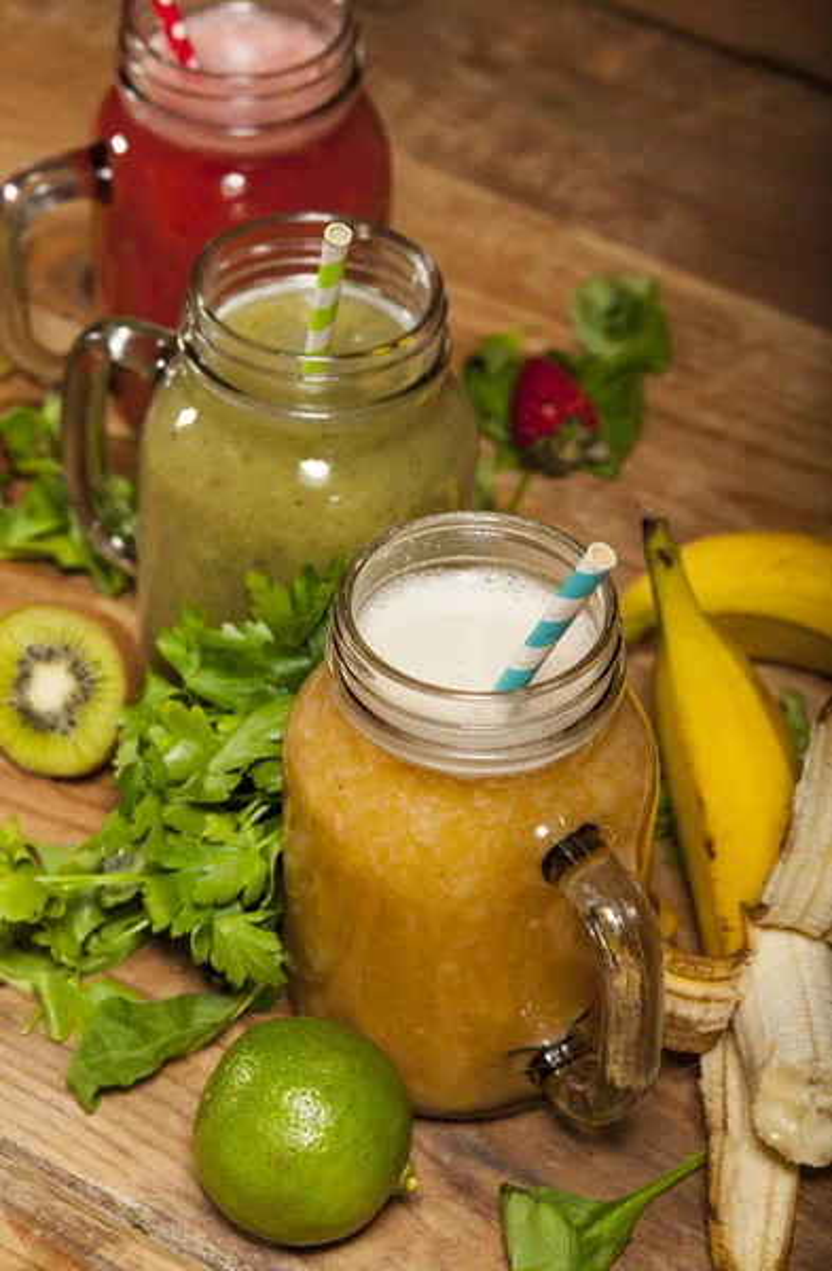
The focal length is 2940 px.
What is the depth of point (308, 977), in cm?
70.2
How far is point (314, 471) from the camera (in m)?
0.717
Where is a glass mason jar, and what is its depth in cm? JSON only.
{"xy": [479, 852], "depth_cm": 64.6}
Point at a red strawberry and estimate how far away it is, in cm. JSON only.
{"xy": [553, 418], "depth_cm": 87.9}
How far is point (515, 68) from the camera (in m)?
1.083
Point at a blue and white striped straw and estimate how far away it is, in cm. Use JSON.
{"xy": [557, 617], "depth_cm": 62.3}
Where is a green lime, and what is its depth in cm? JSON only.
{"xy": [303, 1132], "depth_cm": 64.5}
